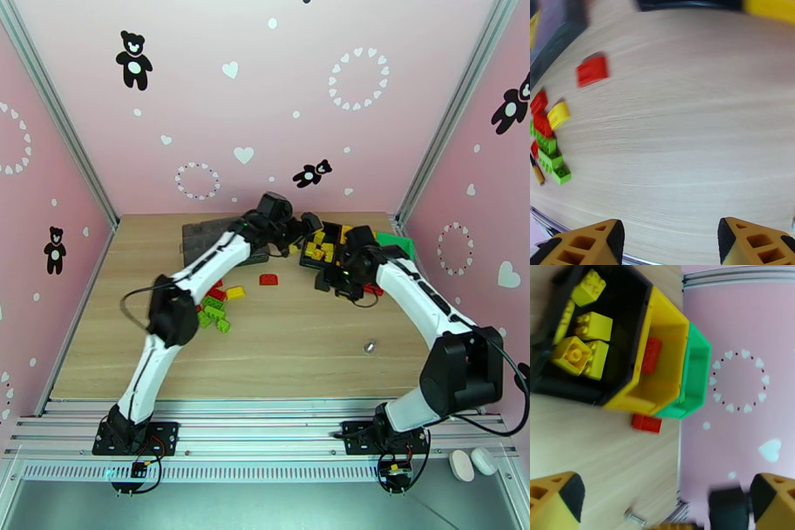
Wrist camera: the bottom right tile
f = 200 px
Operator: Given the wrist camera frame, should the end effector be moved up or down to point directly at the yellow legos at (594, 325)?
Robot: Shift up.
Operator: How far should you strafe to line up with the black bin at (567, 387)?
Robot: 11 centimeters to the left, approximately.
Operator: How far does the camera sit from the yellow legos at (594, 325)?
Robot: About 24 centimeters from the camera.
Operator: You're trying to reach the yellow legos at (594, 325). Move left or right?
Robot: Left, that's it.
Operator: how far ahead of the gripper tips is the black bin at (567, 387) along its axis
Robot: Roughly 13 centimeters ahead of the tips.
